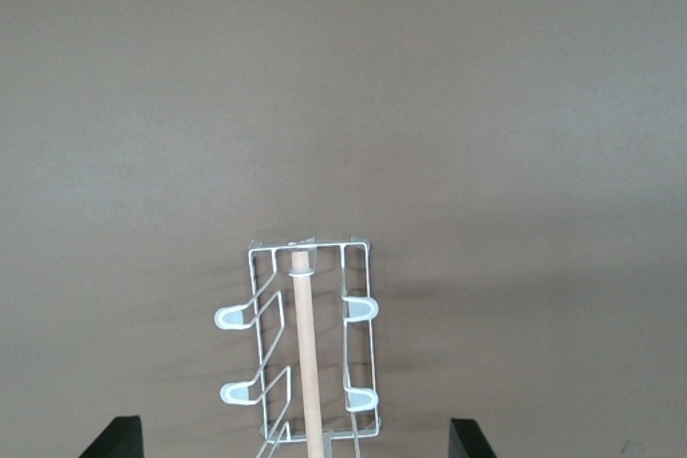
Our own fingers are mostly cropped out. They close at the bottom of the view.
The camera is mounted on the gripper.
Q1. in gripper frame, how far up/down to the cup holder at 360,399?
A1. Down 3.4 inches.

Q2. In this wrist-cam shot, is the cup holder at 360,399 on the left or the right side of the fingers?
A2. Right.

